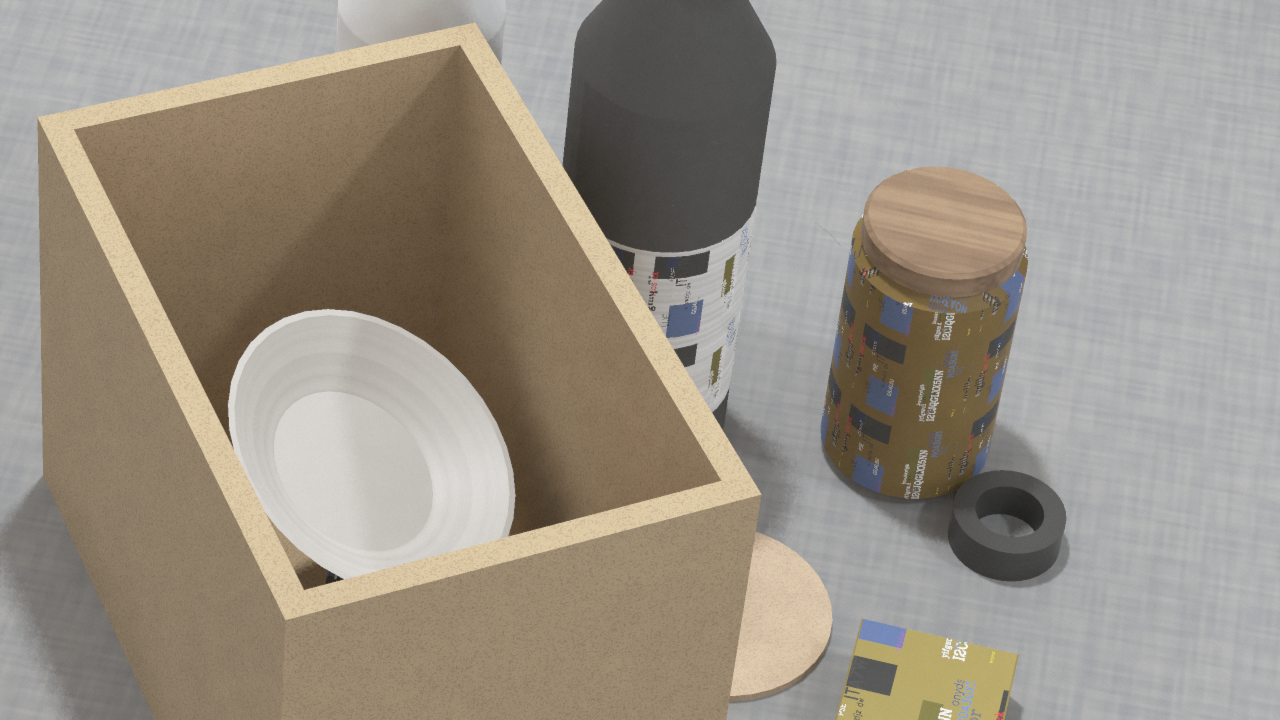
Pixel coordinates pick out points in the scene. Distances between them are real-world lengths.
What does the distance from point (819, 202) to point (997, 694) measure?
35.1 centimetres

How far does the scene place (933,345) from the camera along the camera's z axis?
1926mm

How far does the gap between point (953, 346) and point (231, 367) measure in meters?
0.33

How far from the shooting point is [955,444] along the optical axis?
1.98m

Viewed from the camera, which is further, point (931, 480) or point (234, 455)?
point (931, 480)

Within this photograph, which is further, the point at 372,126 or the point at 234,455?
the point at 372,126

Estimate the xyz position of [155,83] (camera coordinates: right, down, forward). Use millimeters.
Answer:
(-245, -140, 2164)

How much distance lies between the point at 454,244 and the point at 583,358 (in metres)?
0.15

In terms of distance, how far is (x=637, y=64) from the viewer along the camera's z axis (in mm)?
1825

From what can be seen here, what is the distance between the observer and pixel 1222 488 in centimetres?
202.7

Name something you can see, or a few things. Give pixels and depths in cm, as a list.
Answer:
- plate [367, 443]: 186.3 cm
- jar [924, 332]: 192.1 cm

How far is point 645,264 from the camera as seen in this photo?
1888 millimetres

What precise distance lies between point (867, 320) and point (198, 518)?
0.36 meters

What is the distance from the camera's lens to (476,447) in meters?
1.88

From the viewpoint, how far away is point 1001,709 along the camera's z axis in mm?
1879

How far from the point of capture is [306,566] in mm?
1938

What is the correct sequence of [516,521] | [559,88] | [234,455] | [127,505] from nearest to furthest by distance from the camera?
[234,455]
[127,505]
[516,521]
[559,88]

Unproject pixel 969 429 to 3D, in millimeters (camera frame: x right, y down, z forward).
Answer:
(152, 32, 1975)
